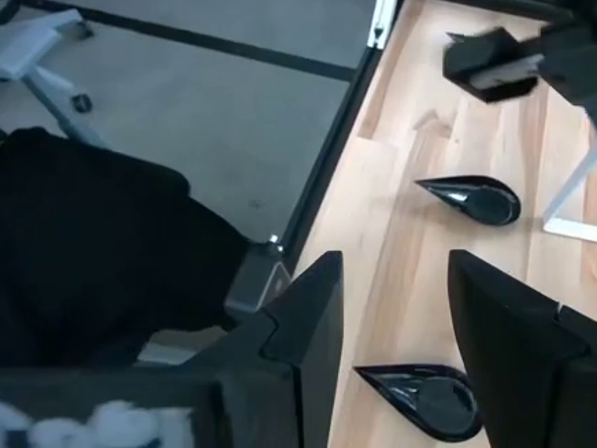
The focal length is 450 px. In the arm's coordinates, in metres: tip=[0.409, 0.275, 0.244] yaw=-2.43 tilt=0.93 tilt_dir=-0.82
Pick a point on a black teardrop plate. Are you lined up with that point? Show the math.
Black teardrop plate: at (425, 388)
Going straight down, the gripper lands at: (396, 407)
Gap right in the picture ≈ 0.020 m
Gap up in the picture ≈ 0.013 m
Picture right, in the arm's axes = (cos(yaw), sin(yaw)) = (cos(-2.43), sin(-2.43)) = (-0.757, -0.653)
Picture up, in the arm's axes = (-sin(yaw), cos(yaw)) = (0.653, -0.757)
Move = gap right × picture right + gap up × picture up = 0.020 × (-0.757, -0.653) + 0.013 × (0.653, -0.757) = (-0.007, -0.023) m
Goal = tip + move = (0.409, 0.275) + (-0.007, -0.023) = (0.402, 0.252) m
Distance to move = √((-0.007)² + (-0.023)²) = 0.024 m
Lined up (within 0.02 m)? 0.024 ≥ 0.02, so no
